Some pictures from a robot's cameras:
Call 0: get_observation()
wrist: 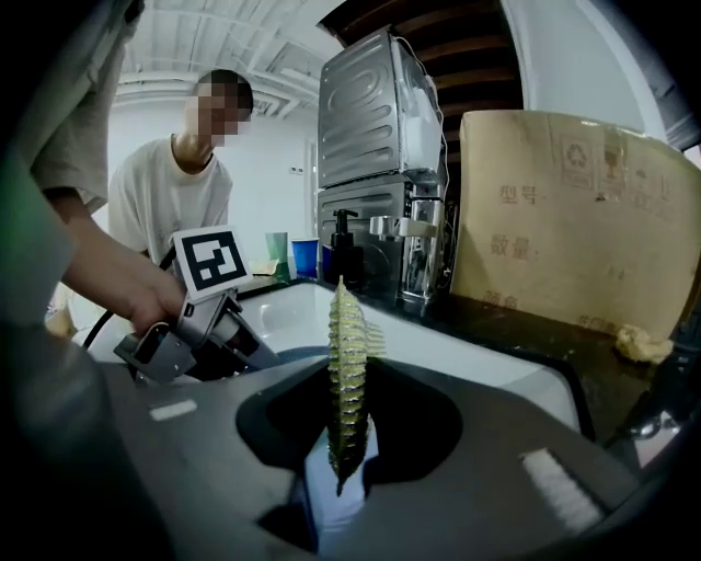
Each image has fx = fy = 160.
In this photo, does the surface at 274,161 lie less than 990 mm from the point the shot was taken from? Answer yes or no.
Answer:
No
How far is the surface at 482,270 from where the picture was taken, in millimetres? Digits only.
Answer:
225
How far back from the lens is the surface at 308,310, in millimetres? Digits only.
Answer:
343
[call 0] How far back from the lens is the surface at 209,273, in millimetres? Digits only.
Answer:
118
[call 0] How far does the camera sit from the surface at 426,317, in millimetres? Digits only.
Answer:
196
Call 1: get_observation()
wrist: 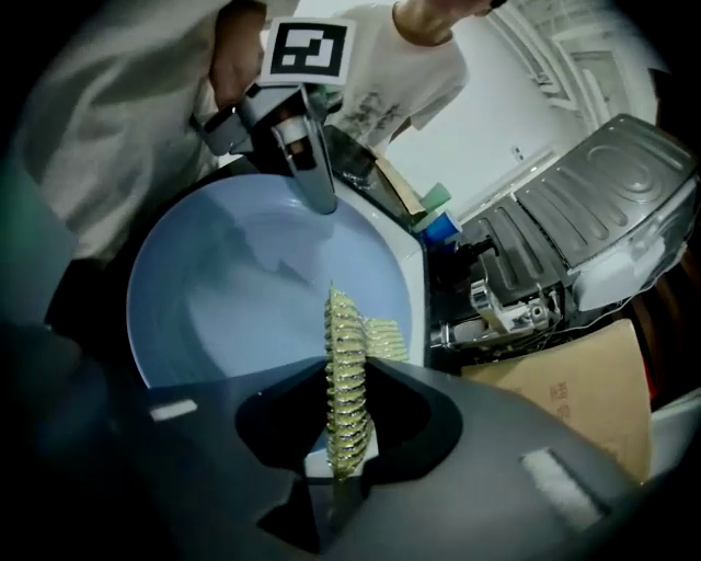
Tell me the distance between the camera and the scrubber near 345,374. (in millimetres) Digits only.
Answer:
77
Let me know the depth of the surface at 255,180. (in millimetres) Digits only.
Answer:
138
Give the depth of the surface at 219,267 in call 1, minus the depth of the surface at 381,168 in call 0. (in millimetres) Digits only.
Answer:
-418
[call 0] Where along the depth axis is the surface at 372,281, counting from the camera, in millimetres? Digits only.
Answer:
327
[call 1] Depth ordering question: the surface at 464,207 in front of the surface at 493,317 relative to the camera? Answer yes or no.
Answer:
No
